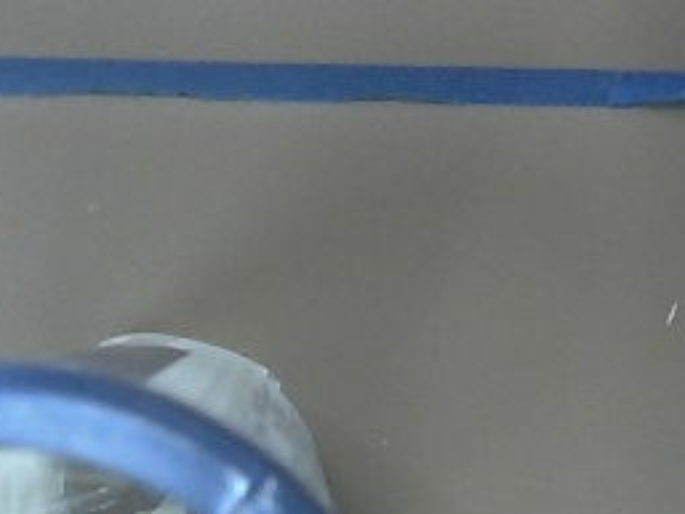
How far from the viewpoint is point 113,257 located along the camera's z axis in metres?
0.318

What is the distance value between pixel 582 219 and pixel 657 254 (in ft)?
0.072

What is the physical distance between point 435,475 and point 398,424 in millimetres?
17

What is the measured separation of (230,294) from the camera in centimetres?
32.0

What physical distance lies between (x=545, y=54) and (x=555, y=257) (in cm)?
5.2

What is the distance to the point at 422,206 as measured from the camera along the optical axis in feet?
1.061

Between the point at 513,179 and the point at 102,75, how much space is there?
0.107 meters

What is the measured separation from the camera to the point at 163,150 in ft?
1.049

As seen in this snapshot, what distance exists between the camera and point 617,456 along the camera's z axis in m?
0.325

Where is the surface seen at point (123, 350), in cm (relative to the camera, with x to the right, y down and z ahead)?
(-5.5, 2.4, 31.5)

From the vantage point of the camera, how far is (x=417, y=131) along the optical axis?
1.063 ft

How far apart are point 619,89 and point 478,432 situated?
9.7 cm

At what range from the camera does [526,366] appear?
32.4 cm

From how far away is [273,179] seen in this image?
32.1 cm

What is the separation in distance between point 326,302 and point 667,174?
0.096m

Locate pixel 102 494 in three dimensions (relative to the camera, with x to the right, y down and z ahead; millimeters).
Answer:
(-60, 59, 308)

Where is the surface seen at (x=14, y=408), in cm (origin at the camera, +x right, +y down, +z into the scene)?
(-4.1, 1.9, 15.5)

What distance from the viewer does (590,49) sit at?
0.328 metres
